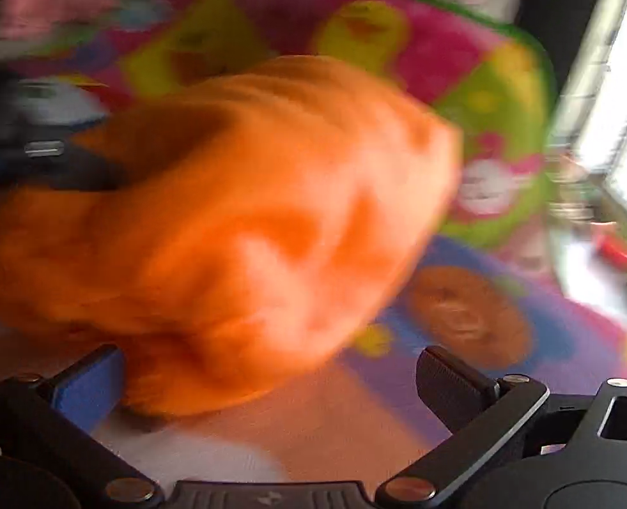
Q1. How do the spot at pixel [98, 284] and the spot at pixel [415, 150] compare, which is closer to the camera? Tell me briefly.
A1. It's the spot at pixel [98, 284].

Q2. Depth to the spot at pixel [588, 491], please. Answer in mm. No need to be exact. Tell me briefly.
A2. That's 53mm.

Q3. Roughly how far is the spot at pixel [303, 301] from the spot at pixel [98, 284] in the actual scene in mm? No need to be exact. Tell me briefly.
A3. About 71mm apart.

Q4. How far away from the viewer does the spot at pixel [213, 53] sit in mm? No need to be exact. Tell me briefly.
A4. Depth: 625mm.

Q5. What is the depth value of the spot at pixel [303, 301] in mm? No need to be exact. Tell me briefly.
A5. I'd estimate 170mm.

